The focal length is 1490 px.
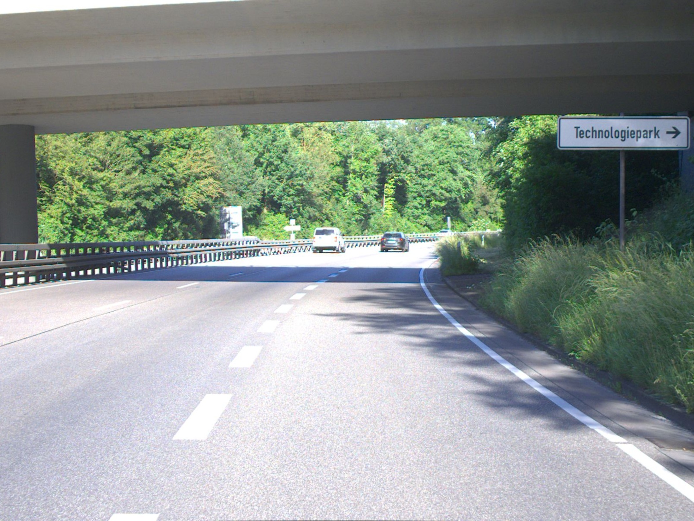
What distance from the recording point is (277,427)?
12086 mm

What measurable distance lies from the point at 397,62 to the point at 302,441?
81.2 feet

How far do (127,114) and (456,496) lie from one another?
124ft

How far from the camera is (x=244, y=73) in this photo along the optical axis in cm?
3626

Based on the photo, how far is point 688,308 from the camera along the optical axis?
14277 millimetres

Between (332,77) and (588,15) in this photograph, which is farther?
(332,77)

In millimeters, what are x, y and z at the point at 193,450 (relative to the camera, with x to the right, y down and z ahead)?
(-1085, 1330, 10505)

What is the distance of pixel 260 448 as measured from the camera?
35.0 ft

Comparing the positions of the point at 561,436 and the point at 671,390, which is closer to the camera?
the point at 561,436

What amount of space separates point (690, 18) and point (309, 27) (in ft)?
27.5

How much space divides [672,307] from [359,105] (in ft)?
104

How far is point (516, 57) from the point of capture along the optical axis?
34.6 meters

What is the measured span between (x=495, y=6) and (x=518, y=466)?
23393 millimetres

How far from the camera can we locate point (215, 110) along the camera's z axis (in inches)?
1766

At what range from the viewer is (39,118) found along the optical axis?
46078mm

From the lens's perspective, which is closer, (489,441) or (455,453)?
(455,453)

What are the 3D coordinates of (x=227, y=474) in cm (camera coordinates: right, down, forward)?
(-77, 137, 959)

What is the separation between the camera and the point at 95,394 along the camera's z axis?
14.2 meters

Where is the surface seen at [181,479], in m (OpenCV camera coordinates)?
(-1.04, 1.37, 9.32)

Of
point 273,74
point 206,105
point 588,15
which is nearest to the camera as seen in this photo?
point 588,15

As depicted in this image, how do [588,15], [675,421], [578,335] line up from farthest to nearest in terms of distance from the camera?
[588,15] → [578,335] → [675,421]

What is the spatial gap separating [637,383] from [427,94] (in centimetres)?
2870

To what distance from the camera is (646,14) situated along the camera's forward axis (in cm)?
3277
